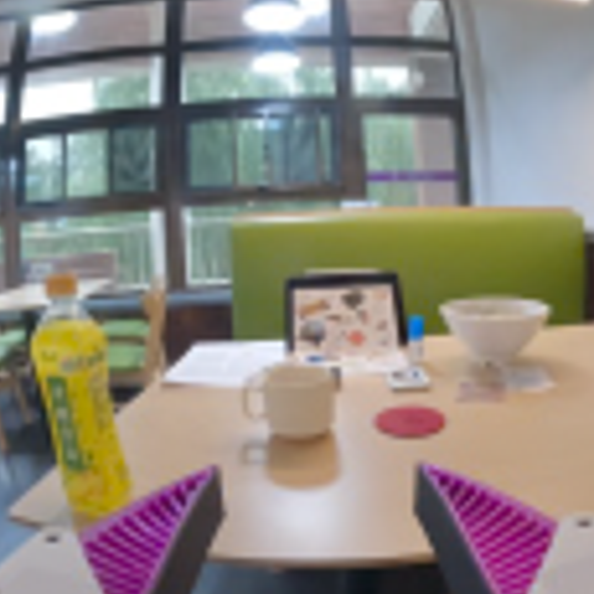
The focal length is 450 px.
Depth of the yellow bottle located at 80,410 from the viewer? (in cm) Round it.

35 cm, roughly.

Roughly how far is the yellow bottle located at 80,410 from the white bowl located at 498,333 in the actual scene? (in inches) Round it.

22 in or so.

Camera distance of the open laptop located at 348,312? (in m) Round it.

Looks like 0.94 m.

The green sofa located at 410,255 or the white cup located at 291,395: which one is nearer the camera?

The white cup is closest.

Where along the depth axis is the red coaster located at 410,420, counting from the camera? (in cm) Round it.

Looks like 54 cm.

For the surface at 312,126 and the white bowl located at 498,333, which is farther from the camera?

The surface at 312,126, I'd say.

